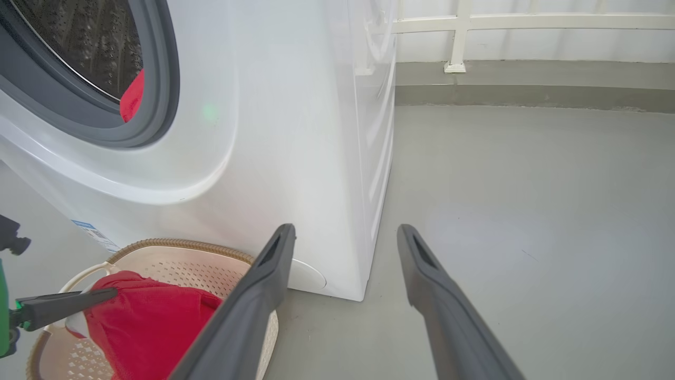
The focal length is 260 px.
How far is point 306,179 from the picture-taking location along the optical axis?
0.252m

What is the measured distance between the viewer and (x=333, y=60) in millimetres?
171

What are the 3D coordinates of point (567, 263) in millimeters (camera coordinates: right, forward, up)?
(434, 469, -99)

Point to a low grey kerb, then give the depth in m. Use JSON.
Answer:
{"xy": [527, 84], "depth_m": 0.824}

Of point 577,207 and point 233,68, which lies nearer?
point 233,68

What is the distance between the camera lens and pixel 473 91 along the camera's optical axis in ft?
2.889

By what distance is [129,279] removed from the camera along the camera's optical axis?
318 millimetres

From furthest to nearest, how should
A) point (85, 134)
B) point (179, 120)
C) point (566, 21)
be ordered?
point (566, 21), point (85, 134), point (179, 120)

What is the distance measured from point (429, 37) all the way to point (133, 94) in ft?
3.460

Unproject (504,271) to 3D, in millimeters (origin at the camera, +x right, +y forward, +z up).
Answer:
(313, 474, -114)

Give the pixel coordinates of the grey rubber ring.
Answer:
(158,95)

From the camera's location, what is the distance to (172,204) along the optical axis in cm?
35.3

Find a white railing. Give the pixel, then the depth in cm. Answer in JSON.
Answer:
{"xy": [527, 21], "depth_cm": 80.8}

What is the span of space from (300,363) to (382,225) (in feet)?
1.038

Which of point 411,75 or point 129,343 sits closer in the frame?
point 129,343

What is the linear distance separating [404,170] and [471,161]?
0.188 m

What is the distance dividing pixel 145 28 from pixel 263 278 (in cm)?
23.9

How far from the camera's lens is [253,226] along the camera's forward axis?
340 mm

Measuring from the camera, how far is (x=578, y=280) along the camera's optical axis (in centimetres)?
44.4

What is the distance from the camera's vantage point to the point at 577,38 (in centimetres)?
87.9
